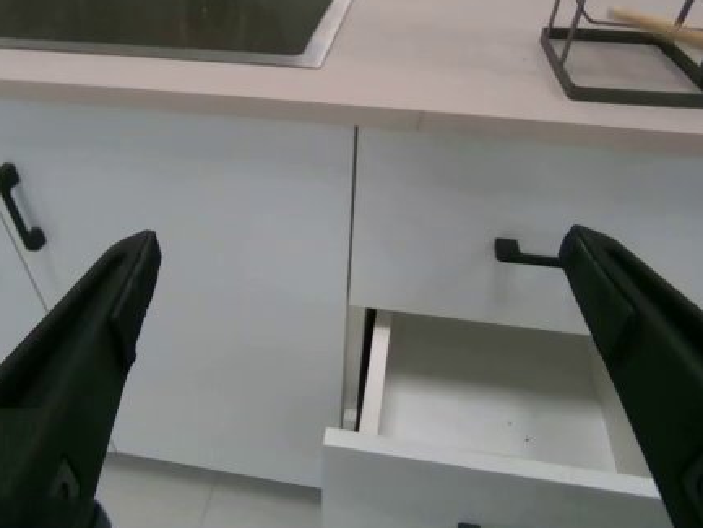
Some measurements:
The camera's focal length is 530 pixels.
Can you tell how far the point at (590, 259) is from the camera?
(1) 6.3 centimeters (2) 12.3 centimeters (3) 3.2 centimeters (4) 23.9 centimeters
(2) 12.3 centimeters
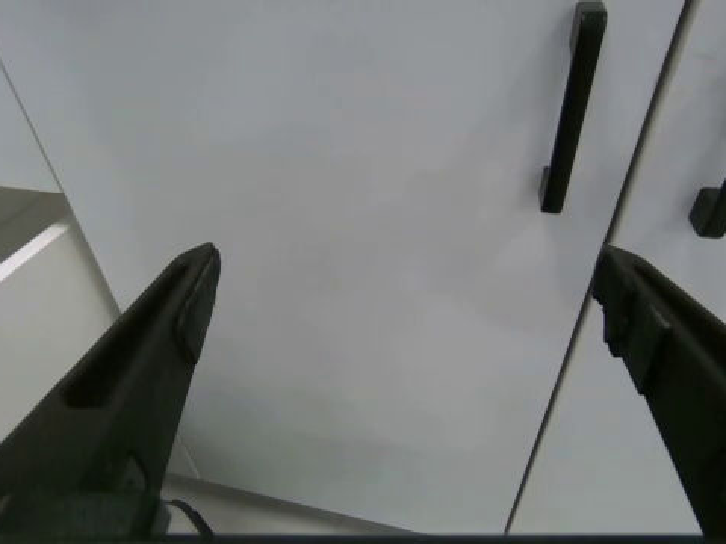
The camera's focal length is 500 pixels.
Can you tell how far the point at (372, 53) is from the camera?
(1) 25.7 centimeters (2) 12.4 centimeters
(1) 25.7 centimeters
